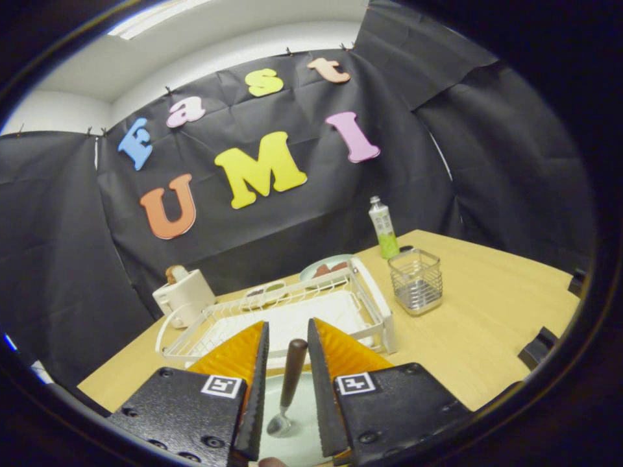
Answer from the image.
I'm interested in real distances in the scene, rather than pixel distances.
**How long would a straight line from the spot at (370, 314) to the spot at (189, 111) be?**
48.8 in

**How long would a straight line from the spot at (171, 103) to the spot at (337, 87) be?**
36.4 in

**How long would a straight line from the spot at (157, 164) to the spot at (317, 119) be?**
32.9 in

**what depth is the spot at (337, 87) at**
33.3 in

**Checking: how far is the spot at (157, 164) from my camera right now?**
30.9 in

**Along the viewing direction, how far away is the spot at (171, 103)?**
29.0 in

